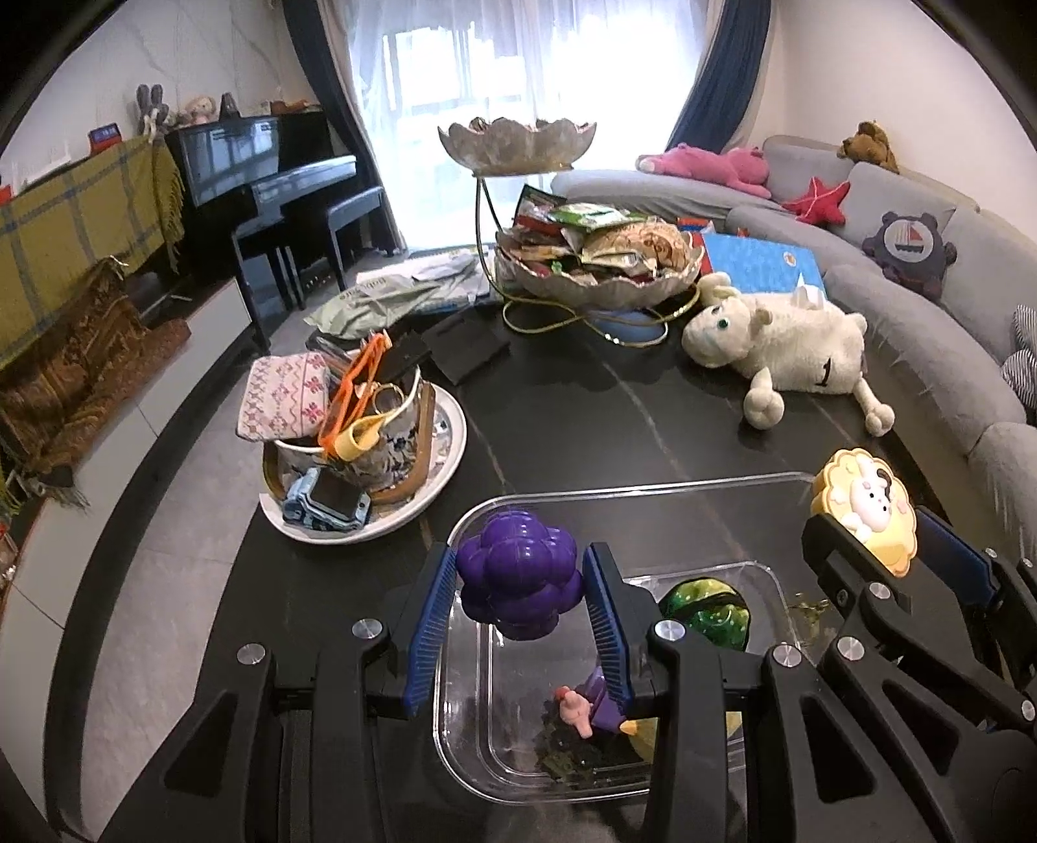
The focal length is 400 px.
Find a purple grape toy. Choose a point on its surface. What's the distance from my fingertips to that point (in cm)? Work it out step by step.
Where the fingertips would meet: at (518, 555), depth ≈ 13.1 cm
Purple grape toy: at (520, 574), depth ≈ 10.0 cm
Forward = object depth - fingertip depth = 10.0 - 13.1 = -3.1 cm
Right of the fingertips ≈ 0.0 cm
Down from the fingertips ≈ -0.3 cm
Straight-line distance = √(forward² + right² + down²) = √((-3.1)² + 0.0² + (-0.3)²) = 3.1 cm
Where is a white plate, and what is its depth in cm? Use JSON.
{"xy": [448, 443], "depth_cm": 36.2}
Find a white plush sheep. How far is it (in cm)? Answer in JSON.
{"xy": [779, 340], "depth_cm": 36.9}
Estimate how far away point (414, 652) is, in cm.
7.1
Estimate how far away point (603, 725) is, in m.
0.168
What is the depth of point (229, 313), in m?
1.140
